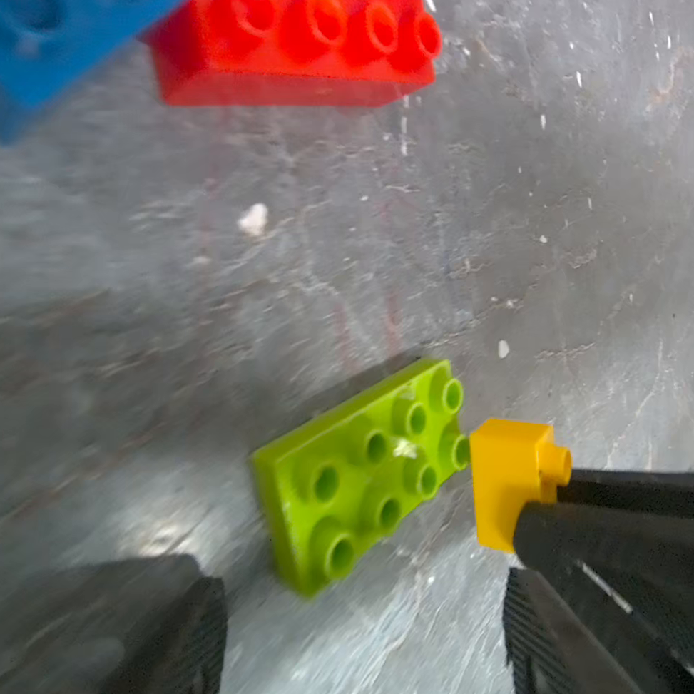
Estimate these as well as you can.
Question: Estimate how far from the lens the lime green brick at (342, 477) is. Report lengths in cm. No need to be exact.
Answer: 11 centimeters.

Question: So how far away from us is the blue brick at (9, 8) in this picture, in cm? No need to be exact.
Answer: Depth: 6 centimeters.

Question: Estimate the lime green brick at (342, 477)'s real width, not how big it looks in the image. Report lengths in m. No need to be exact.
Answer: roughly 0.03 meters

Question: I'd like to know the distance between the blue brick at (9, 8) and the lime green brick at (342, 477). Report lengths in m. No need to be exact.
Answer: ~0.09 meters

